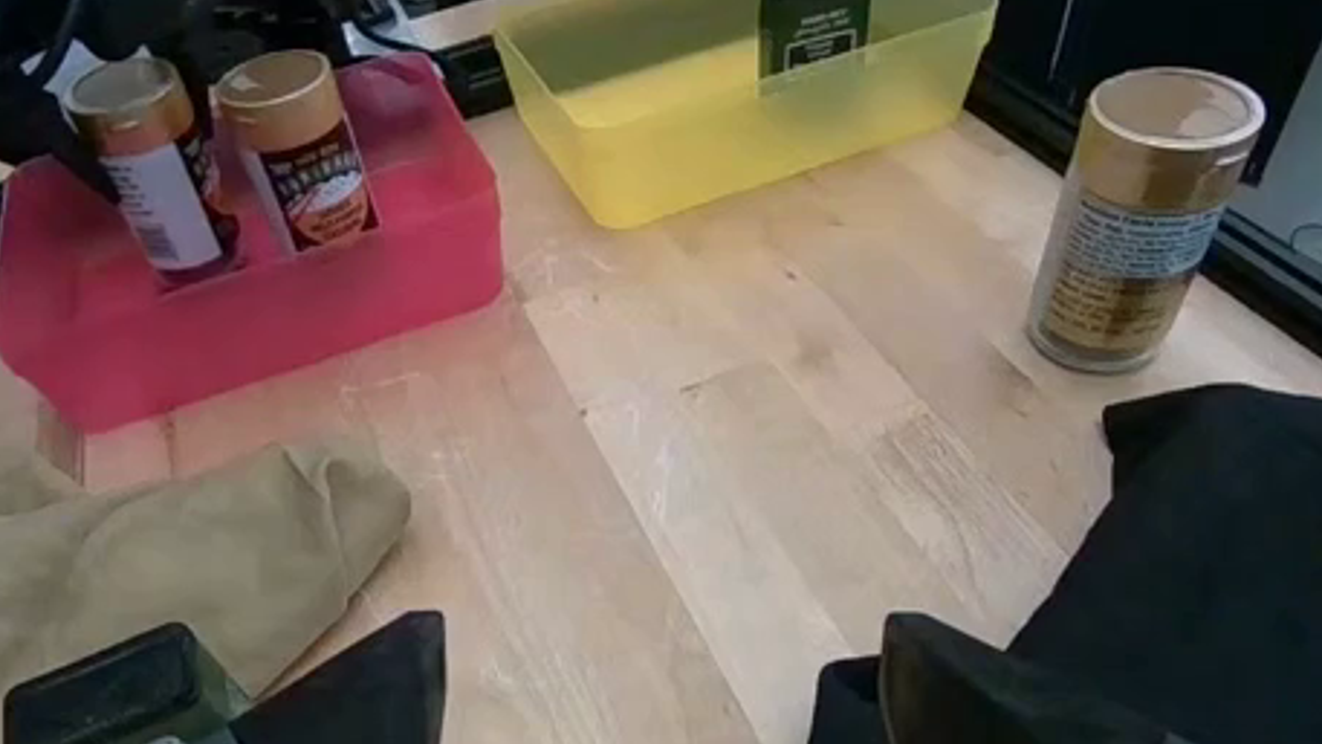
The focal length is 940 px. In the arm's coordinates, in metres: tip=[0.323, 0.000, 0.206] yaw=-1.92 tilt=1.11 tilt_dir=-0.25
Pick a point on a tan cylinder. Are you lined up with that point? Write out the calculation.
Tan cylinder: at (1170, 128)
Where the gripper would land if lowered straight down: below the image
Offset right in the image: about 0.192 m
Offset up in the image: about 0.275 m
Image right, in the arm's axes = (cos(yaw), sin(yaw)) = (cos(-1.92), sin(-1.92)) = (-0.342, -0.940)
Image up, in the arm's axes = (-sin(yaw), cos(yaw)) = (0.940, -0.342)
Move = offset right * image right + offset up * image up = 0.192 * (-0.342, -0.940) + 0.275 * (0.940, -0.342) = (0.193, -0.275) m
Target = tip + move = (0.323, 0.000) + (0.193, -0.275) = (0.516, -0.275) m
Length of the move = sqrt(0.193^2 + (-0.275)^2) = 0.336 m
Lined up (within 0.02 m)? 0.336 >= 0.02, so no
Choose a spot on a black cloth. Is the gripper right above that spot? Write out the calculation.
Black cloth: at (1268, 609)
Where the gripper would land if lowered straight down: below the image
Offset right in the image: about 0.172 m
Offset up in the image: about 0.107 m
Image right, in the arm's axes = (cos(yaw), sin(yaw)) = (cos(-1.92), sin(-1.92)) = (-0.342, -0.940)
Image up, in the arm's axes = (-sin(yaw), cos(yaw)) = (0.940, -0.342)
Move = offset right * image right + offset up * image up = 0.172 * (-0.342, -0.940) + 0.107 * (0.940, -0.342) = (0.042, -0.198) m
Target = tip + move = (0.323, 0.000) + (0.042, -0.198) = (0.365, -0.198) m
Length of the move = sqrt(0.042^2 + (-0.198)^2) = 0.202 m
Lined up (within 0.02 m)? 0.202 >= 0.02, so no
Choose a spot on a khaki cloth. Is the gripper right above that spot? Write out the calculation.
Khaki cloth: at (238, 551)
Where the gripper would land if lowered straight down: below the image
Offset right in the image: about -0.178 m
Offset up in the image: about 0.168 m
Image right, in the arm's axes = (cos(yaw), sin(yaw)) = (cos(-1.92), sin(-1.92)) = (-0.342, -0.940)
Image up, in the arm's axes = (-sin(yaw), cos(yaw)) = (0.940, -0.342)
Move = offset right * image right + offset up * image up = -0.178 * (-0.342, -0.940) + 0.168 * (0.940, -0.342) = (0.219, 0.110) m
Target = tip + move = (0.323, 0.000) + (0.219, 0.110) = (0.542, 0.110) m
Length of the move = sqrt(0.219^2 + 0.110^2) = 0.245 m
Lined up (within 0.02 m)? 0.245 >= 0.02, so no
